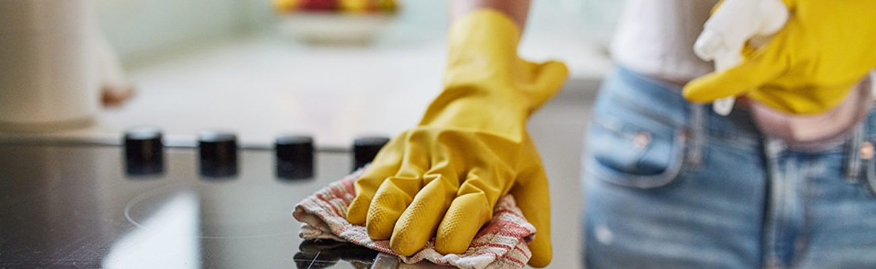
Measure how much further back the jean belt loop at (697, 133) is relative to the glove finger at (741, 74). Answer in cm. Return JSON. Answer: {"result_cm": 21.5}
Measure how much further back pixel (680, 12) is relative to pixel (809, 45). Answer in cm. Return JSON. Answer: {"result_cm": 16.6}
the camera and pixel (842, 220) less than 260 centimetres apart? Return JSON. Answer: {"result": true}
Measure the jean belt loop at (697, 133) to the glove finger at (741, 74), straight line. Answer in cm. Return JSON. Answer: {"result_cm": 22.0}
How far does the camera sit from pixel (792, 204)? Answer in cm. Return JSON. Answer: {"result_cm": 103.8}
